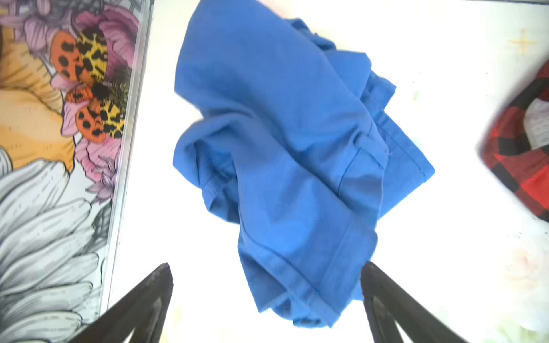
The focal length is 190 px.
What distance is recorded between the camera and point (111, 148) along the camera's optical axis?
324 mm

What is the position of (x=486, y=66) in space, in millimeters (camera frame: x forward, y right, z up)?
(256, 291, 123)

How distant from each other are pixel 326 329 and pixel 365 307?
21.9 centimetres

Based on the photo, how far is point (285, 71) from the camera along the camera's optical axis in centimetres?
17.6

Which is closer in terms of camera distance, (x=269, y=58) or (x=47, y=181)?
(x=269, y=58)

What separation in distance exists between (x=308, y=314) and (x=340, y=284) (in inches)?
2.28

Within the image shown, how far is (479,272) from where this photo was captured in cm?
24.4

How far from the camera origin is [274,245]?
0.588 feet

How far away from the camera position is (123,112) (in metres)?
0.34

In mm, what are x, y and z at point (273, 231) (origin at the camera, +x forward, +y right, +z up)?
(174, 5, -56)

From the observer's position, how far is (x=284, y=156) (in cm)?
18.1

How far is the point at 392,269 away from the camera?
253 mm

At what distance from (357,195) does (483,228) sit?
0.20 meters

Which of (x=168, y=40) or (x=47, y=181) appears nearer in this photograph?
(x=47, y=181)

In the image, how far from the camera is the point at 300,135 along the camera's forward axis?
0.646 ft

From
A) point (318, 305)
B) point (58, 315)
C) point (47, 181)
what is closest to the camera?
point (318, 305)

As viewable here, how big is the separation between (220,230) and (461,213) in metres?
0.32

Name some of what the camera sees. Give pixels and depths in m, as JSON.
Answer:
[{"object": "blue fabric", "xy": [282, 149], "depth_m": 0.183}]
